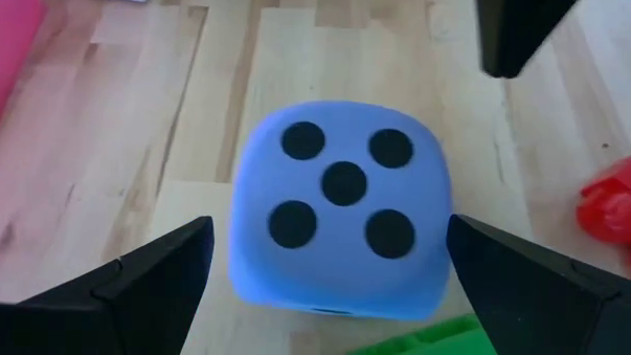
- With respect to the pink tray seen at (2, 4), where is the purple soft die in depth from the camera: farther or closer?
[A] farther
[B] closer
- [B] closer
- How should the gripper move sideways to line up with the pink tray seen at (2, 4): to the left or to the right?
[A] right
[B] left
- [B] left
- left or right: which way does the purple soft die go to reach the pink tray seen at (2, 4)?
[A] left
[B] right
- [A] left
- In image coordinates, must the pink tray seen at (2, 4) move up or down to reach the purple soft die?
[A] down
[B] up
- [A] down
